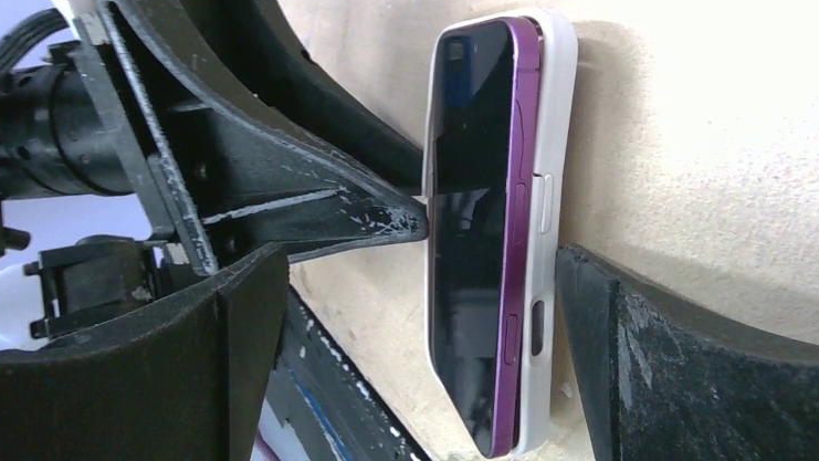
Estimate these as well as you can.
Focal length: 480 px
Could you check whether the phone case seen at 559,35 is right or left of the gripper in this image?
Right.

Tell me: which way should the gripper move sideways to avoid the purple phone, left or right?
Left.

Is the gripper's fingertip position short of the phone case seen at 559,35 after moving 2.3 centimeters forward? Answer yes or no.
Yes.

